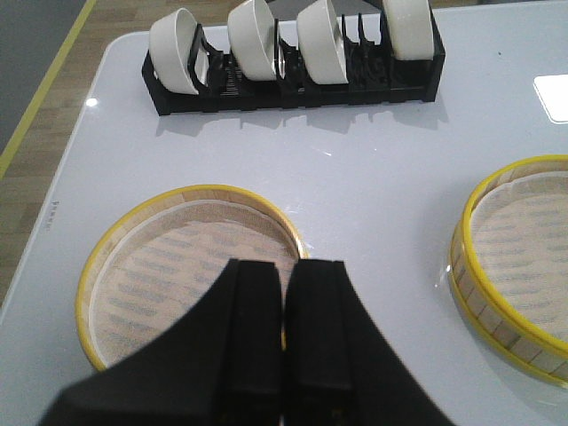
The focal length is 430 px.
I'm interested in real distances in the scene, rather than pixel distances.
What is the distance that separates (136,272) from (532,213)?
42.0 cm

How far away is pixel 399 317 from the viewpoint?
0.435 metres

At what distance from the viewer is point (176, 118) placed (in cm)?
64.1

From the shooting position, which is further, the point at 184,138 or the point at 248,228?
the point at 184,138

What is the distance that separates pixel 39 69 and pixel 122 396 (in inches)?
95.18

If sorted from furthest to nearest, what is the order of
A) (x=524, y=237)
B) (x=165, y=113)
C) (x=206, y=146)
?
(x=165, y=113)
(x=206, y=146)
(x=524, y=237)

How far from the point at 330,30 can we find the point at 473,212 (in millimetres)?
281

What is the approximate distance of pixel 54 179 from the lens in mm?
588

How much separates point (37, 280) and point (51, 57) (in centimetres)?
205.3

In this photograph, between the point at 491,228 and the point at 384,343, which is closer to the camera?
the point at 384,343

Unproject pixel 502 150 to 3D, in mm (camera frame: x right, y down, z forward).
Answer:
(275, -54, 553)

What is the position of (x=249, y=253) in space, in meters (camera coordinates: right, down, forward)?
(-0.038, 0.065, 0.469)

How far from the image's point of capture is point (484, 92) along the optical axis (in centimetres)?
62.0

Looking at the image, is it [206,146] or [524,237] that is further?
[206,146]

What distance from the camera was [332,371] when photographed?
0.245 feet

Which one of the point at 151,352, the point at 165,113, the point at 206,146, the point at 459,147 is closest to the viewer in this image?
the point at 151,352

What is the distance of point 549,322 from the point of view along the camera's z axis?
388 millimetres

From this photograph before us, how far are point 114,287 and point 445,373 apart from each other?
1.102 feet

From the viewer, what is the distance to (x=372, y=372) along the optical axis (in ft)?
0.247

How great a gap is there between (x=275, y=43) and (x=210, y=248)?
0.322 meters

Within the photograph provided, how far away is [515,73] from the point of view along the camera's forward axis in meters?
0.639

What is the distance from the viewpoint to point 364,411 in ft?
0.218

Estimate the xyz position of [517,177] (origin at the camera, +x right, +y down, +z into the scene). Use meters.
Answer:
(0.247, -0.017, 0.465)
